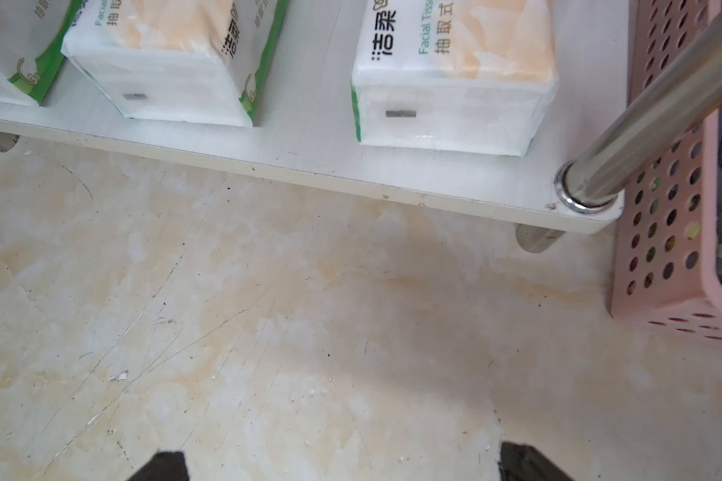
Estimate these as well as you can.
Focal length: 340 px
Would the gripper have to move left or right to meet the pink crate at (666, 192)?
Right.
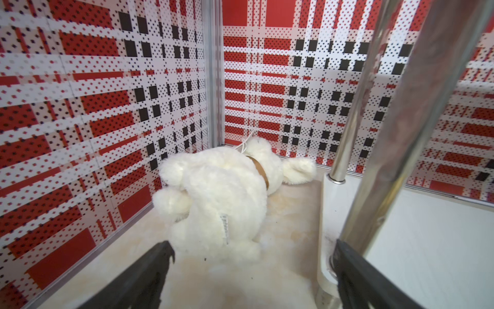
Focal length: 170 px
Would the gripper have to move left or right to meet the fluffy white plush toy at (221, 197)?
Left.
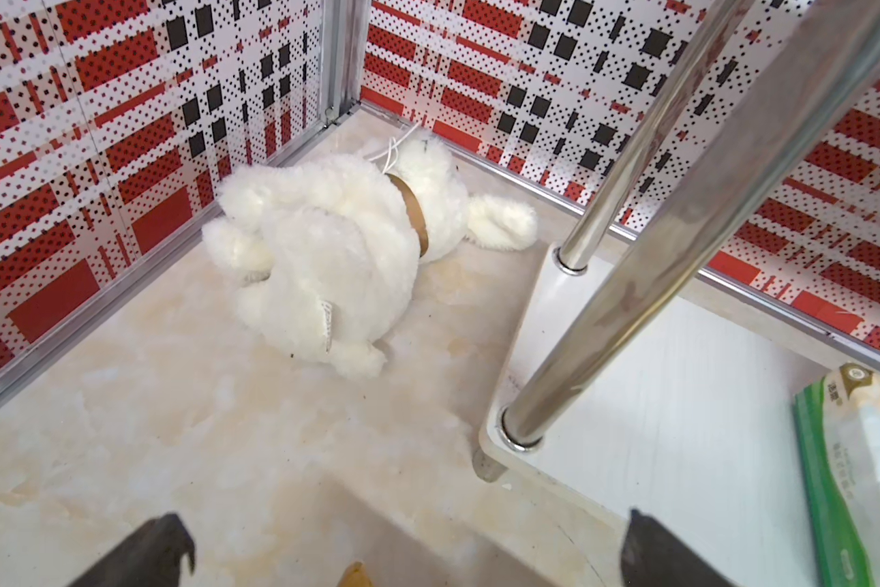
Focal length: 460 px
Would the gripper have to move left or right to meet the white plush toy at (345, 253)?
Left.
